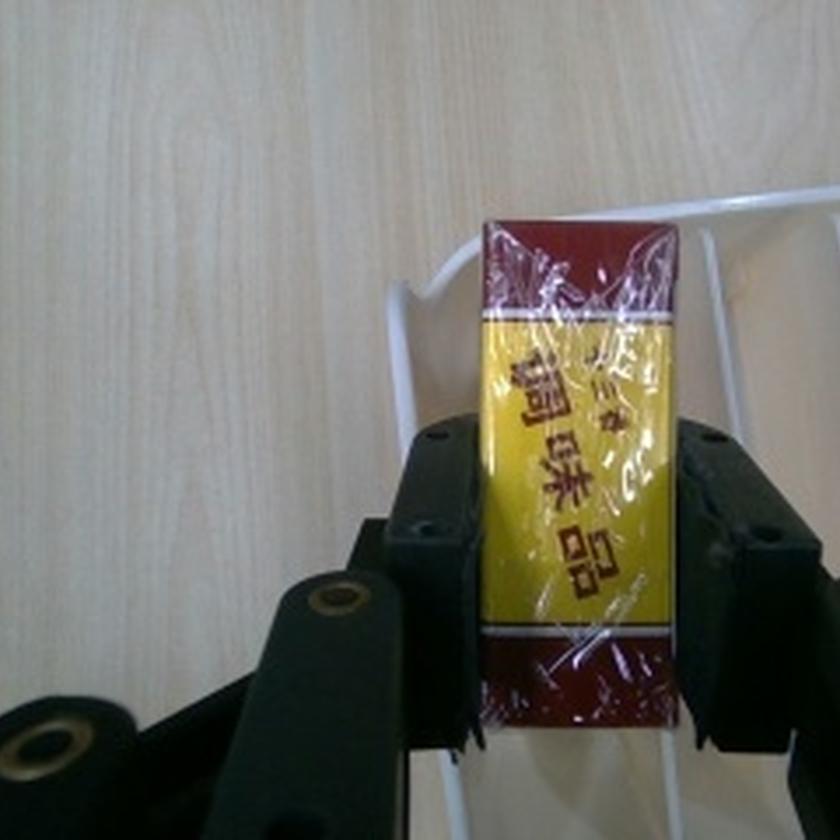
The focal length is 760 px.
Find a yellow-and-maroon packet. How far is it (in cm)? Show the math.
Location: (579, 274)
Edge pixels: (579, 222), (579, 726)
Apparent size = 726 − 222 = 504 px
Real size ≈ 6.0 cm
Depth = focal length × real size ÷ apparent size = 760 × 6.0 ÷ 504 = 9.0 cm
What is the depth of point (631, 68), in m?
0.227
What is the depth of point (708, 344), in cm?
21.9
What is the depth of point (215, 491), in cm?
21.3
